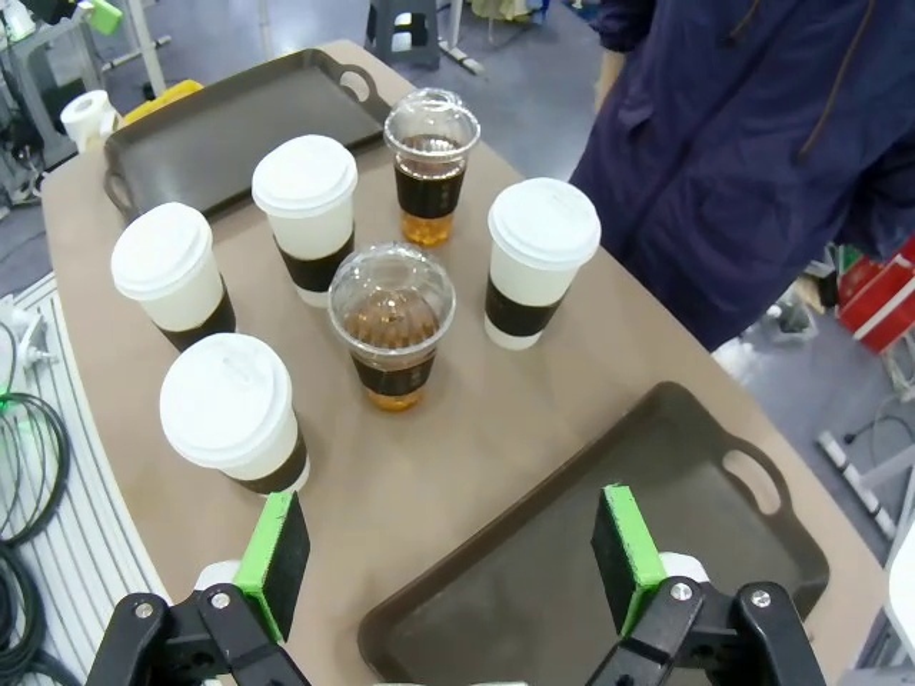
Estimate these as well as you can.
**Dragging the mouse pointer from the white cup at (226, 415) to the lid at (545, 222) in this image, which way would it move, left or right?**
Right

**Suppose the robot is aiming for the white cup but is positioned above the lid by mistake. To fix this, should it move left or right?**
Left

